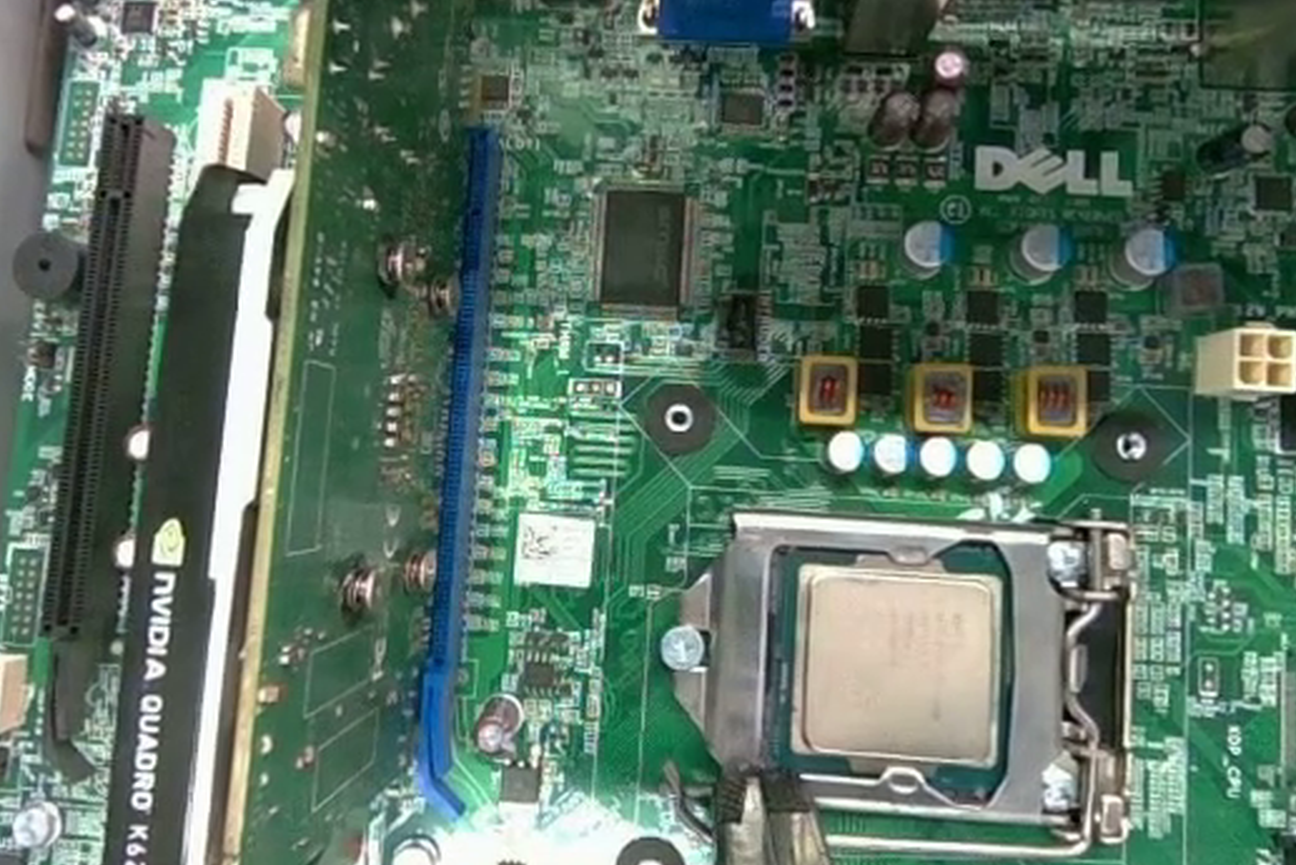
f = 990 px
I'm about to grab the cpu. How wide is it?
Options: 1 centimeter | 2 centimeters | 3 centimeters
3 centimeters
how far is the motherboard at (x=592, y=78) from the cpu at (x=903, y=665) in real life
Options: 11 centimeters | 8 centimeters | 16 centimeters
11 centimeters
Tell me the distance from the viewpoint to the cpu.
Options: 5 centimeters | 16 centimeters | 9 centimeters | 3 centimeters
16 centimeters
